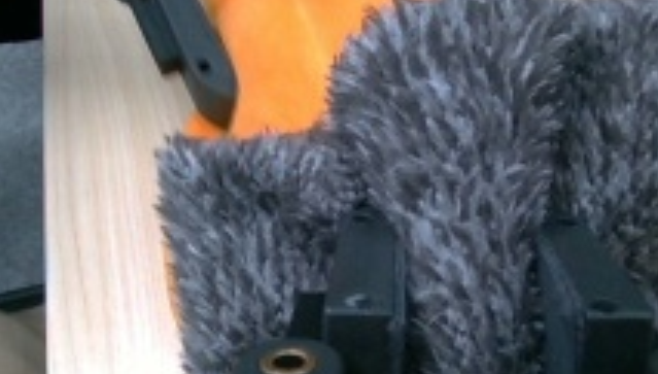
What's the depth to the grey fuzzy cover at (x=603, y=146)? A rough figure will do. 88mm
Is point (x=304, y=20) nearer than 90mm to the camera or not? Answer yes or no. No
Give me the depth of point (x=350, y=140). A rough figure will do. 91mm
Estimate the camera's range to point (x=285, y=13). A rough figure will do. 148mm
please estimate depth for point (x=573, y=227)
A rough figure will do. 85mm
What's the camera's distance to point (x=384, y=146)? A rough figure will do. 87mm
